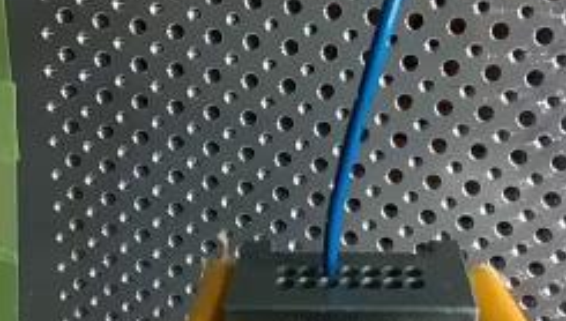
Work out how far the spot at pixel (107, 28) is from the camera's viewpoint. In cm, please. No need to be exact. Answer: 37 centimetres
depth of the spot at pixel (61, 155)
In cm, please. No need to be exact. Answer: 40 centimetres
Need the farther of the spot at pixel (546, 51) and the spot at pixel (102, 160) from the camera. Answer: the spot at pixel (102, 160)
Is distance camera to the spot at pixel (118, 155) smaller than 73 centimetres? Answer: yes
How far is it from the spot at pixel (135, 215) over to the spot at pixel (118, 155) in cm? No need to be exact. Answer: 4 centimetres
The spot at pixel (135, 215) — depth in cm? No need to be exact. Answer: 41 centimetres
